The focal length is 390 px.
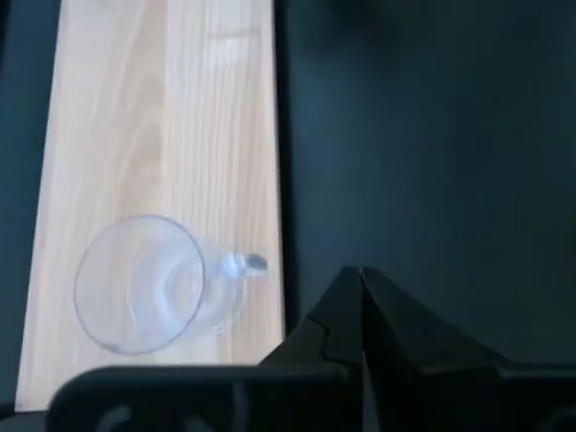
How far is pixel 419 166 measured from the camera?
1.051 ft

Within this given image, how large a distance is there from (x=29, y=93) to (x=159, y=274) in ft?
0.879

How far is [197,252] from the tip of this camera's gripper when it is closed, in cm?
21.0

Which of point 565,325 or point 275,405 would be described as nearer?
point 275,405

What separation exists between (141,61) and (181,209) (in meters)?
0.142

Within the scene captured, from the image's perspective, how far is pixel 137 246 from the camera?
30.9 centimetres

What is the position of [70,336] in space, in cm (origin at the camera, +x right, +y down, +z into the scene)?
(-16.4, 9.1, 30.7)

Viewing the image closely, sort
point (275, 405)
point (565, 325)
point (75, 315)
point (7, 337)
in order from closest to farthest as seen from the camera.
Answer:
point (275, 405)
point (565, 325)
point (75, 315)
point (7, 337)

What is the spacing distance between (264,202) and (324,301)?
21.8 centimetres

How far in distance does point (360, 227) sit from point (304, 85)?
0.471 feet

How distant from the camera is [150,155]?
12.79 inches

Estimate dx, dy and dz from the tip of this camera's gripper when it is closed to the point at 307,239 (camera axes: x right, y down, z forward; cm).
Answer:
(-0.3, -0.1, 21.7)

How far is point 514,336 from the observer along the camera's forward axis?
0.894 ft

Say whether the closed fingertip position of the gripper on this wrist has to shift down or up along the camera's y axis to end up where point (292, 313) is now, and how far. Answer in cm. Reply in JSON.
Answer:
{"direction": "down", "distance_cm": 5.8}

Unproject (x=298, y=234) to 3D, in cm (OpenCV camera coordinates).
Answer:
(0.9, 1.6, 32.7)

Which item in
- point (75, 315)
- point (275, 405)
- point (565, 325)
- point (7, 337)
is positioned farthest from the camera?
point (7, 337)

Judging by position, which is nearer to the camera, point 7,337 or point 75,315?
point 75,315

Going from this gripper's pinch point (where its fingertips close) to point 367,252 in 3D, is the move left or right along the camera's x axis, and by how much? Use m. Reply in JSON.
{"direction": "right", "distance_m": 0.045}

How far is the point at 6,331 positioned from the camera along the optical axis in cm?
36.0

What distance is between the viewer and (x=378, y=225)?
316 millimetres

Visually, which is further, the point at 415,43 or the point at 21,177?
the point at 21,177

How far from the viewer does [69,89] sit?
355 millimetres

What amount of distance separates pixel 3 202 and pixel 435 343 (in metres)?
0.448

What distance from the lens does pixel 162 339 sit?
0.946ft

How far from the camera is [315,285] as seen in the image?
314 mm

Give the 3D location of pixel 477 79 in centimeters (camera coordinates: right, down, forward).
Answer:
(16.7, -12.0, 32.8)

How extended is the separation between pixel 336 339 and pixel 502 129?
1.037 feet
